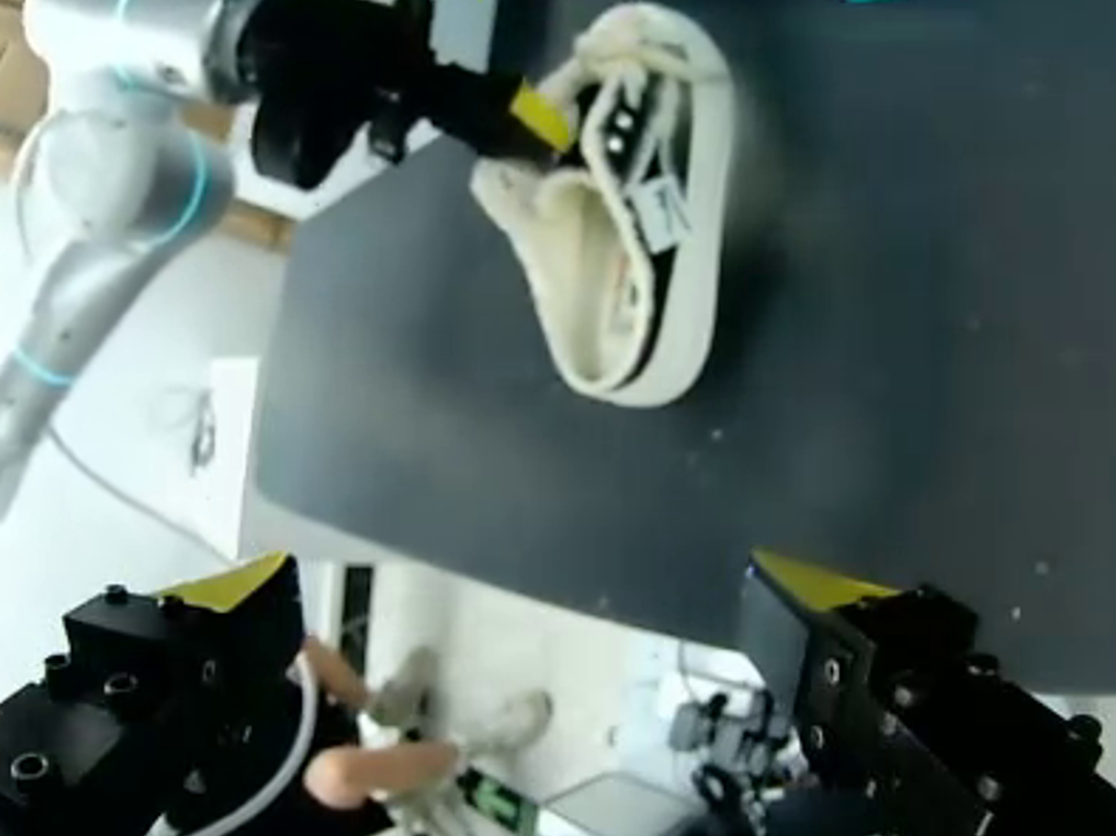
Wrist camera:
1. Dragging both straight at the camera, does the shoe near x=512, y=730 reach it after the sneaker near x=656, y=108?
Yes
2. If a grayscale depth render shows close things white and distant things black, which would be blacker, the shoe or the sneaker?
The shoe
